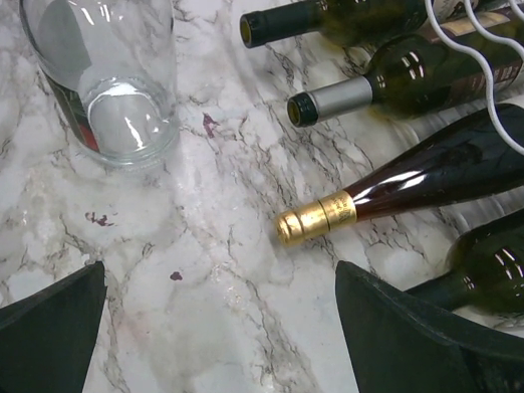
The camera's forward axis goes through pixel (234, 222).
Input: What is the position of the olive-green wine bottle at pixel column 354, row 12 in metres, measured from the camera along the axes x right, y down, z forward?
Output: 0.110, -0.190, 0.354
